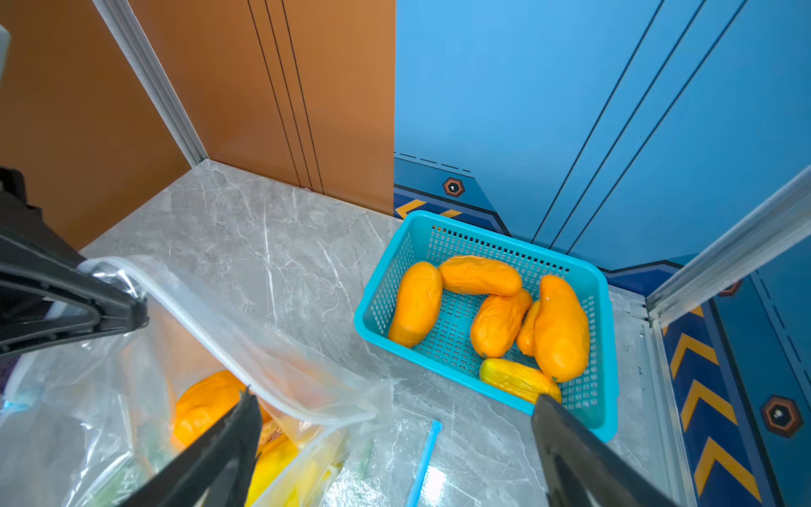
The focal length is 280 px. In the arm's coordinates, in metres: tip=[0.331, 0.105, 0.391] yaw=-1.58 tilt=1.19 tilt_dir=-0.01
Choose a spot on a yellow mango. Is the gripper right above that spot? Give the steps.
Yellow mango: pixel (471, 275)
Where the gripper would land: (392, 489)
Gap right in the picture ≈ 0.132 m
Gap up in the picture ≈ 0.273 m
Picture right, in the arm's axes = (cos(yaw), sin(yaw)) = (cos(-1.58), sin(-1.58)) = (-0.009, -1.000)
Picture up, in the arm's axes = (-sin(yaw), cos(yaw)) = (1.000, -0.009)
Move = gap right * picture right + gap up * picture up = 0.132 * (-0.009, -1.000) + 0.273 * (1.000, -0.009) = (0.272, -0.134) m
Target = tip + move = (0.331, 0.105) + (0.272, -0.134) = (0.603, -0.029) m
Distance to move = sqrt(0.272^2 + (-0.134)^2) = 0.303 m
Lined up (within 0.02 m)? 0.303 >= 0.02, so no
